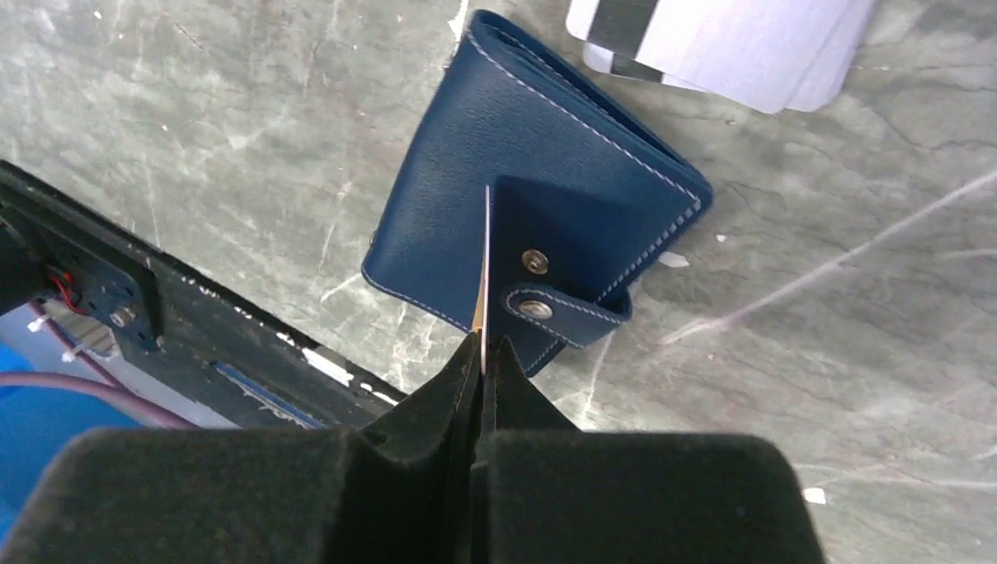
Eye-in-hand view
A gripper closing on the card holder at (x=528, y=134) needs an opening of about 73 mm.
